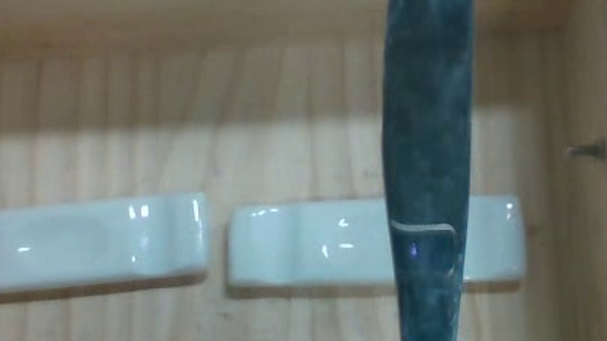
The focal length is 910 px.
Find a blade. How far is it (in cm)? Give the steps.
Position in the image: (428, 54)
Endpoints: (385, 172), (470, 174)
Apparent size = √((470 − 385)² + (174 − 172)²) = 85 px
Real size ≈ 1.5 cm
Distance = focal length × real size ÷ apparent size = 910 × 1.5 ÷ 85 = 16.1 cm
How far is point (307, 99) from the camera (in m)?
0.378
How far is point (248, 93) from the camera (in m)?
0.382
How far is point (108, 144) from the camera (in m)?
0.382
